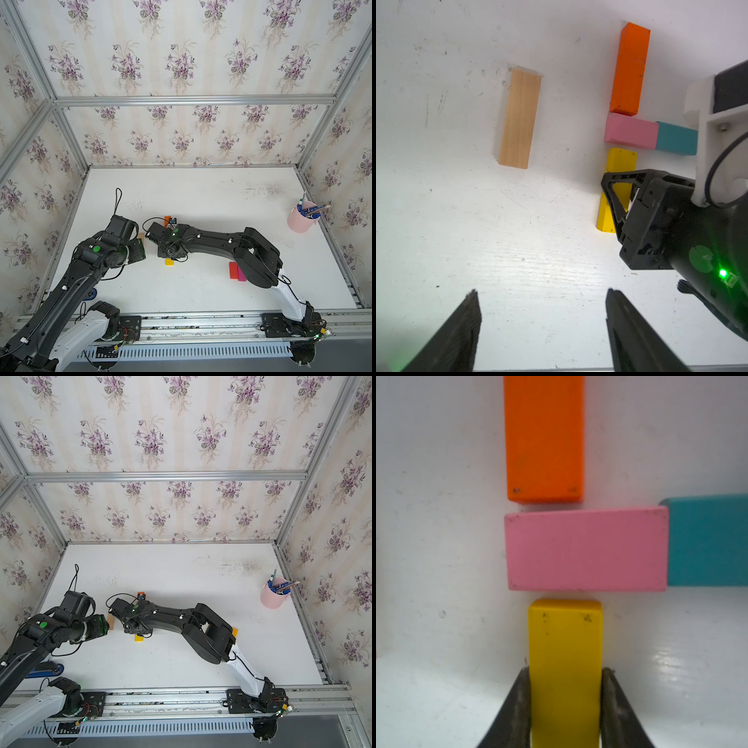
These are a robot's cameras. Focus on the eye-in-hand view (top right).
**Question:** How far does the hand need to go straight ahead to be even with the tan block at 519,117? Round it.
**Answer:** around 6 inches

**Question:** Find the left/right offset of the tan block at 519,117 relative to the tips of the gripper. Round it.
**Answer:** left 1 inch

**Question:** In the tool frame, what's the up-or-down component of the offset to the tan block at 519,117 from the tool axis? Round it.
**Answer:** up 2 inches

